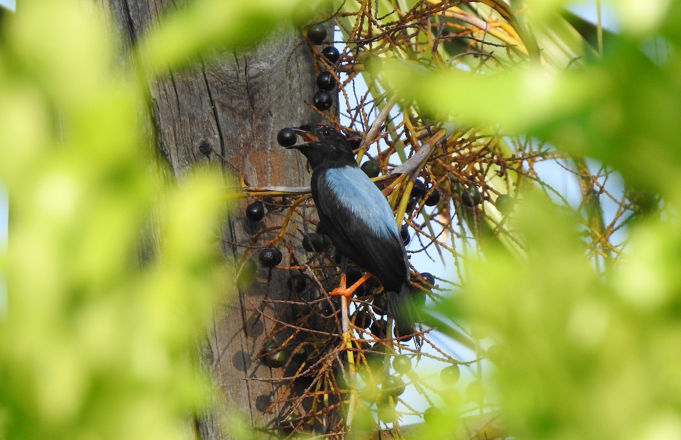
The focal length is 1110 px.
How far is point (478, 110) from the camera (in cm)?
25.7
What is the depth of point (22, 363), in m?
0.271
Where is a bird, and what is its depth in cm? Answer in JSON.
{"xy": [357, 218], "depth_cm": 61.7}
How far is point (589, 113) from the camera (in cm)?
25.9
